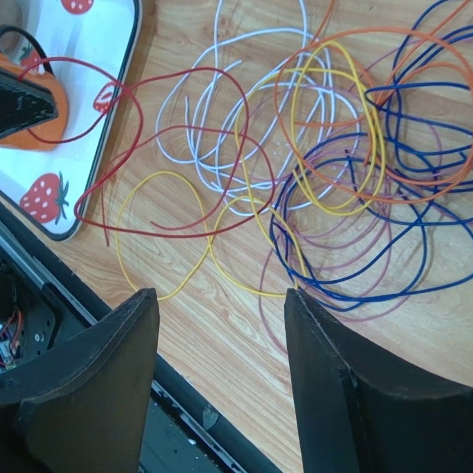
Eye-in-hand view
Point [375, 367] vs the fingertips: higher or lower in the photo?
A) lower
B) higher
A

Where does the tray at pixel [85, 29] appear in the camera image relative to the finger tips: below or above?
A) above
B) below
A

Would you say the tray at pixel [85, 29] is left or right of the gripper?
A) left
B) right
A

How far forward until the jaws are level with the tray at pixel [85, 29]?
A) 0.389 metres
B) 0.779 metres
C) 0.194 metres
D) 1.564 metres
A

